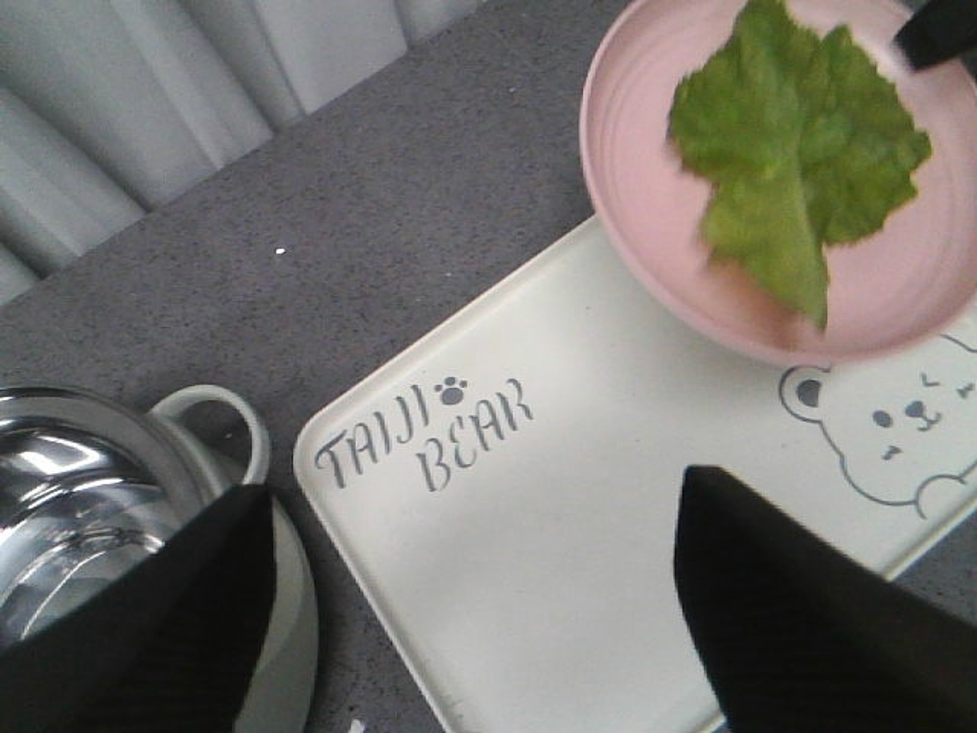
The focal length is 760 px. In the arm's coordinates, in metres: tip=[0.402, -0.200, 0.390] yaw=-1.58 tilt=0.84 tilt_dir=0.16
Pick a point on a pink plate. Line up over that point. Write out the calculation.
Pink plate: pixel (904, 281)
Where the gripper would land: (564, 645)
Offset right in the picture ≈ 0.170 m
Offset up in the picture ≈ 0.153 m
Picture right, in the arm's axes = (cos(yaw), sin(yaw)) = (cos(-1.58), sin(-1.58)) = (-0.009, -1.000)
Picture up, in the arm's axes = (-sin(yaw), cos(yaw)) = (1.000, -0.009)
Move = offset right × picture right + offset up × picture up = 0.170 × (-0.009, -1.000) + 0.153 × (1.000, -0.009) = (0.151, -0.171) m
Target = tip + move = (0.402, -0.200) + (0.151, -0.171) = (0.553, -0.371) m
Distance to move = √(0.151² + (-0.171)²) = 0.228 m
Lined up already (within 0.02 m)? 0.228 ≥ 0.02, so no
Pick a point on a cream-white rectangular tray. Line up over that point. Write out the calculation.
Cream-white rectangular tray: pixel (493, 481)
Where the gripper would land: (564, 645)
Offset right in the picture ≈ -0.037 m
Offset up in the picture ≈ 0.089 m
Picture right, in the arm's axes = (cos(yaw), sin(yaw)) = (cos(-1.58), sin(-1.58)) = (-0.009, -1.000)
Picture up, in the arm's axes = (-sin(yaw), cos(yaw)) = (1.000, -0.009)
Move = offset right × picture right + offset up × picture up = -0.037 × (-0.009, -1.000) + 0.089 × (1.000, -0.009) = (0.089, 0.036) m
Target = tip + move = (0.402, -0.200) + (0.089, 0.036) = (0.491, -0.164) m
Distance to move = √(0.089² + 0.036²) = 0.096 m
Lined up already (within 0.02 m)? 0.096 ≥ 0.02, so no
